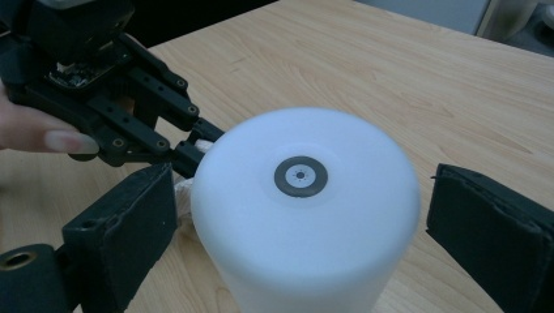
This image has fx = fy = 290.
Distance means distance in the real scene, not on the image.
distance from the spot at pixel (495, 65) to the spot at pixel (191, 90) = 384 millimetres
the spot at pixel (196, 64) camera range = 416 millimetres
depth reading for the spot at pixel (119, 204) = 65 millimetres
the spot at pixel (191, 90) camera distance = 370 millimetres
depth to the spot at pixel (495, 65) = 349 millimetres
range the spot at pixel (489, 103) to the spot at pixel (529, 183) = 109 millimetres
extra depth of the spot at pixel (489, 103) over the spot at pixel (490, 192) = 235 millimetres
